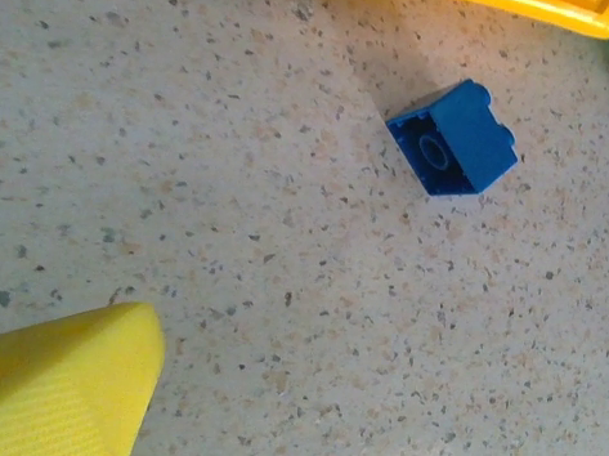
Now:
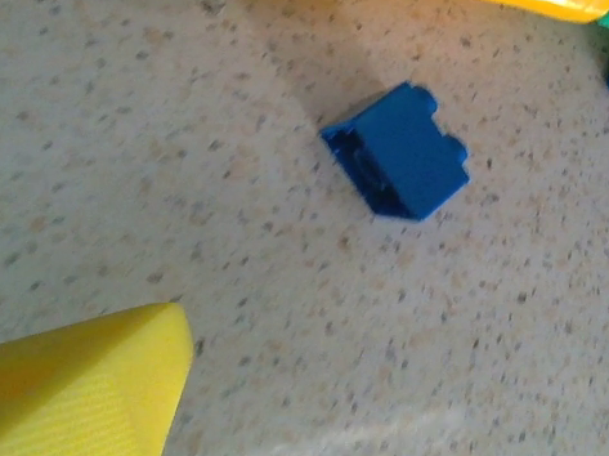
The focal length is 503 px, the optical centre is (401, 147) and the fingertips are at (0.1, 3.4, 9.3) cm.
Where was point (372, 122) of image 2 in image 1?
[443, 109]
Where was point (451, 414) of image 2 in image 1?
[490, 373]
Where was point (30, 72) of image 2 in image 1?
[164, 62]
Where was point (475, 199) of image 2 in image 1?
[511, 186]
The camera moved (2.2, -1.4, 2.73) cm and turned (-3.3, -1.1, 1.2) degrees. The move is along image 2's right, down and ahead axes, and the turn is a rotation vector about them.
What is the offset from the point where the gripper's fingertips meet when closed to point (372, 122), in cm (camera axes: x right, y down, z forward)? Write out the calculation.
In image 1: (443, 109)
Lens distortion: small
Without the rotation = (443, 109) rotated by (3.3, 1.1, -1.2) degrees = (452, 79)
Shift in x = 452 - 372 = 80 px
Pixels from centre = 452 - 401 = 51 px
Depth = (focal length × move right - pixels from centre × move ahead) / shift = (503 × 2.2 - 51 × 2.73) / 80 = (1106.6 - 139.23) / 80 = 967.37 / 80 = 12.1 cm
Right of the camera = (x - centre x) × depth / focal length = (372 - 401) × 12.1 / 503 = -0.7 cm
Down from the camera = (y - centre y) × depth / focal length = (122 - 147) × 12.1 / 503 = -0.6 cm
From the fingertips = (right, down, depth) - fingertips = (-0.7, -0.6, 12.1) - (0.1, 3.4, 9.3) = (-0.8, -4.0, 2.8) cm
Between the fingers? no
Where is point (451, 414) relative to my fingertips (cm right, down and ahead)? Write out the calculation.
In image 1: (490, 373)
Lens distortion: small
Without the rotation = (490, 373) rotated by (3.3, 1.1, -1.2) degrees = (502, 338)
Shift in y = 338 - 414 = -76 px
Pixels from centre = 338 - 147 = 191 px
Depth = (focal length × move down - pixels from centre × move ahead) / shift = (503 × (-1.4) - 191 × 2.73) / (-76) = (-704.2 - 521.43) / (-76) = -1225.63 / (-76) = 16.1 cm
Right of the camera = (x - centre x) × depth / focal length = (451 - 401) × 16.1 / 503 = 1.6 cm
Down from the camera = (y - centre y) × depth / focal length = (414 - 147) × 16.1 / 503 = 8.5 cm
From the fingertips = (right, down, depth) - fingertips = (1.6, 8.5, 16.1) - (0.1, 3.4, 9.3) = (1.5, 5.1, 6.8) cm
Between the fingers? no
